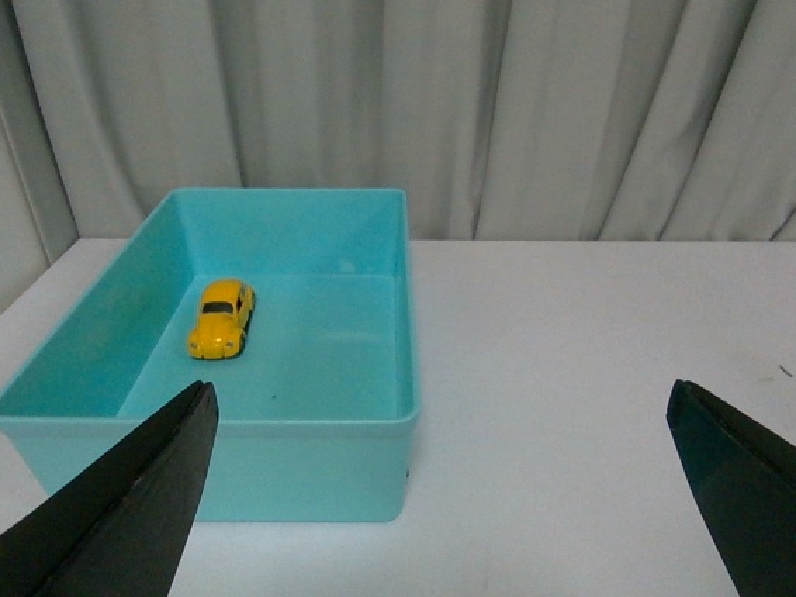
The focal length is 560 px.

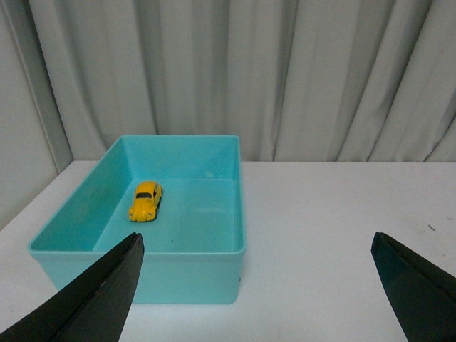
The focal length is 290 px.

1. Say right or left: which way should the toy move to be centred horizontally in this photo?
right
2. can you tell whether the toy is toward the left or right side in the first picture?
left
